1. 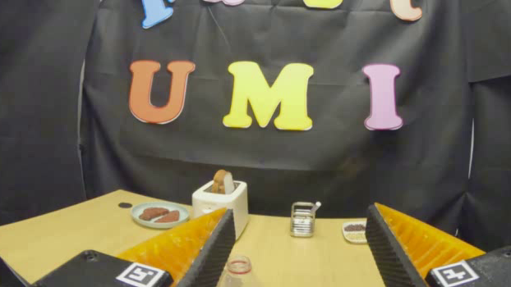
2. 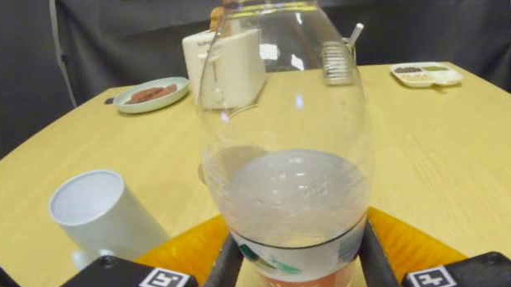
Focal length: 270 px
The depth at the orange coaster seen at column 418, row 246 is 9.0 centimetres.
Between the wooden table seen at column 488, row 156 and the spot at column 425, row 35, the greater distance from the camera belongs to the spot at column 425, row 35.
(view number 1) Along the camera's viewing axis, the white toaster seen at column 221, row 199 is 71.8 centimetres out.
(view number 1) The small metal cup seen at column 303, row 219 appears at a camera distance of 79.5 centimetres.
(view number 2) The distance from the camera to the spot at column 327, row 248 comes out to 9.6 centimetres.
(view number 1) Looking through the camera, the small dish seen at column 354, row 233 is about 73.2 centimetres away.
